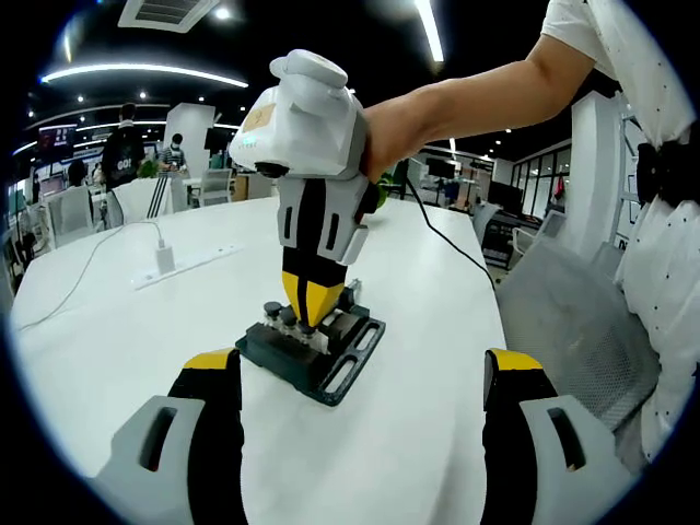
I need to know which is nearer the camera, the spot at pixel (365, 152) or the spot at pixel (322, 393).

the spot at pixel (365, 152)

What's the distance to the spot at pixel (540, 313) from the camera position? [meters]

0.278 m

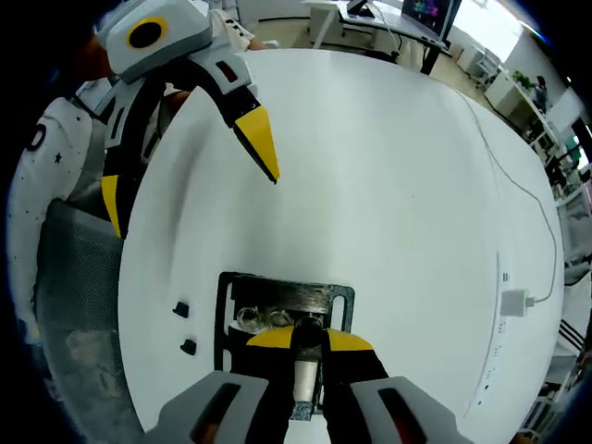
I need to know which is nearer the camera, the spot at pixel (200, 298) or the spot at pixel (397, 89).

the spot at pixel (200, 298)

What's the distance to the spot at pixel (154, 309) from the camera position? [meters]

0.179 m

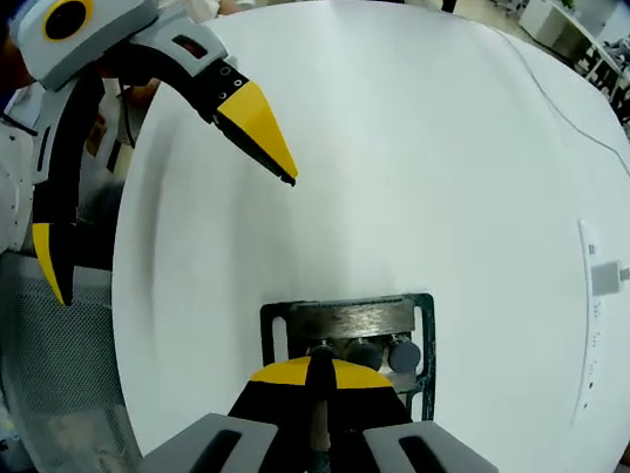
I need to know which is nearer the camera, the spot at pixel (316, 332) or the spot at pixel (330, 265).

the spot at pixel (316, 332)

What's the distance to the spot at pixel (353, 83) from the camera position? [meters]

0.239 m

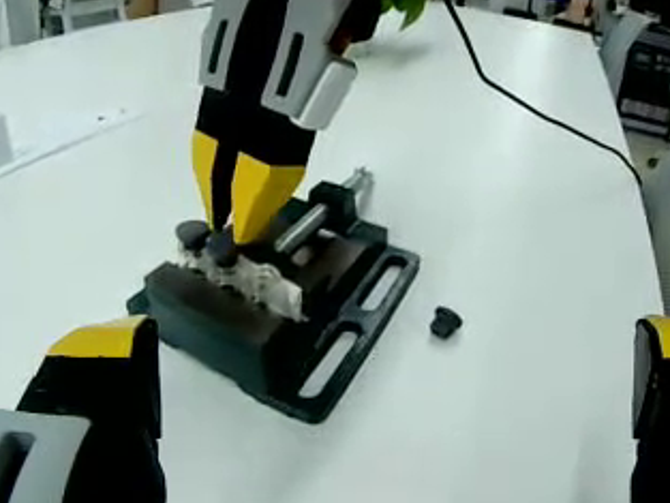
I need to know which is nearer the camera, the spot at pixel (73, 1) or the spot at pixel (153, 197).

the spot at pixel (153, 197)

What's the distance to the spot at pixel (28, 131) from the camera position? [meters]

0.448 m

